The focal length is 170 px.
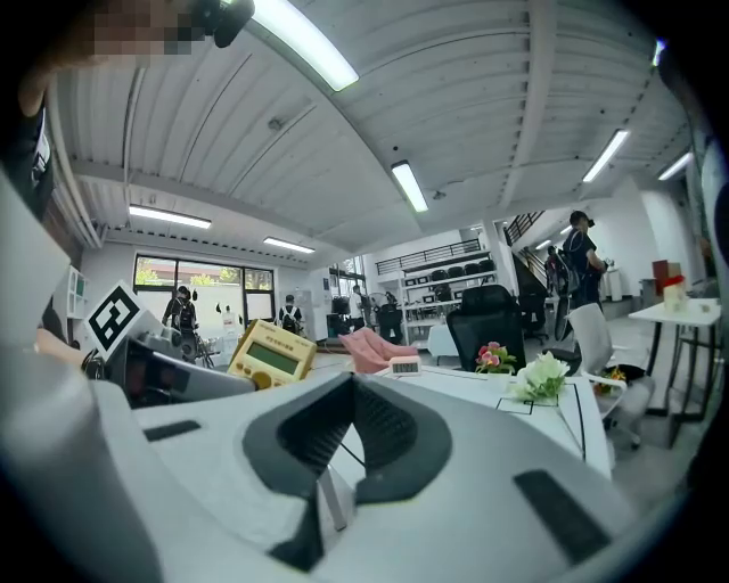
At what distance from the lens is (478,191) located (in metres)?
2.546

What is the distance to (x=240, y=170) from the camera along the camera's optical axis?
1619mm

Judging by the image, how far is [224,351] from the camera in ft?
10.238

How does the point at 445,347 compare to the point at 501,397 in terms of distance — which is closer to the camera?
the point at 501,397

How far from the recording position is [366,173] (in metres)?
2.070

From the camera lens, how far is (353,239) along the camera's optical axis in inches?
162.08

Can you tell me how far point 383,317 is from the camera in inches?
134.33

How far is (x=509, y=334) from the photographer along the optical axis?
83.1 cm

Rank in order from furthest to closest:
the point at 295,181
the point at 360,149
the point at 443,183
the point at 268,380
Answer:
the point at 443,183, the point at 295,181, the point at 360,149, the point at 268,380

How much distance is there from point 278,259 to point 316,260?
3.629ft

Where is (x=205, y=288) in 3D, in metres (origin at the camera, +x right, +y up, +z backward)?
(-3.511, 0.075, -3.257)

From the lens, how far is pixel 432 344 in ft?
8.252

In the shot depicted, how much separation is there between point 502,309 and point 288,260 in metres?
5.103

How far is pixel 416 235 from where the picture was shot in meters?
3.874

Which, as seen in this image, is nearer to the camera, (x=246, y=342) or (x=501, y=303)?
(x=246, y=342)

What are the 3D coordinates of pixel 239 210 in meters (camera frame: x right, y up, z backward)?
(-1.801, 1.267, -2.217)

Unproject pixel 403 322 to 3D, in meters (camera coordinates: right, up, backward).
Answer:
(0.929, -0.609, -3.275)

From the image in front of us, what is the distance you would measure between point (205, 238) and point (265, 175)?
2.326 meters

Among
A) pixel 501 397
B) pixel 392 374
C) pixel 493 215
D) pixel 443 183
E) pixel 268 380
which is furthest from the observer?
pixel 493 215

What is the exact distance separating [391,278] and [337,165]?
3033 millimetres

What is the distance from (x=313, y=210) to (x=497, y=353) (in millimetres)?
3097

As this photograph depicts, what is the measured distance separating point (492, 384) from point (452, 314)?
69.1cm
